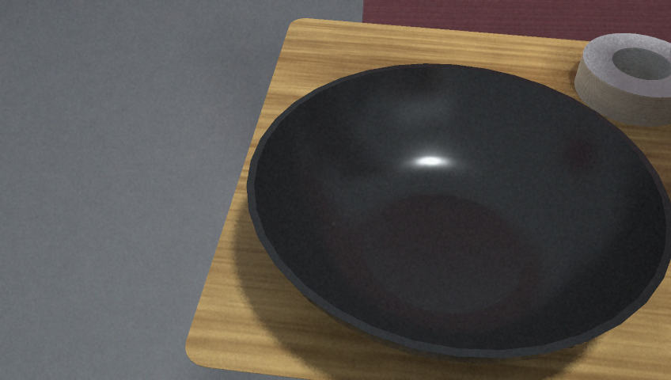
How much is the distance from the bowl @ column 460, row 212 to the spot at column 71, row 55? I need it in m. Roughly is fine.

1.85 m

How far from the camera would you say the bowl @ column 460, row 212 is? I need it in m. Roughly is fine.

0.33 m

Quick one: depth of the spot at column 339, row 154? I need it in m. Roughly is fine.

0.33 m

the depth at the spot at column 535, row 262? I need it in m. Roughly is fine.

0.31 m

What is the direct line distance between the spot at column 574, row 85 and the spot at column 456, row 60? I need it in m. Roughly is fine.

0.07 m

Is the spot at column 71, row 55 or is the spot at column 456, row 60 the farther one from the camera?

the spot at column 71, row 55

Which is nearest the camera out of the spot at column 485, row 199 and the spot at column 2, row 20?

the spot at column 485, row 199

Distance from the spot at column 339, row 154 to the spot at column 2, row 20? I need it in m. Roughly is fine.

2.06 m

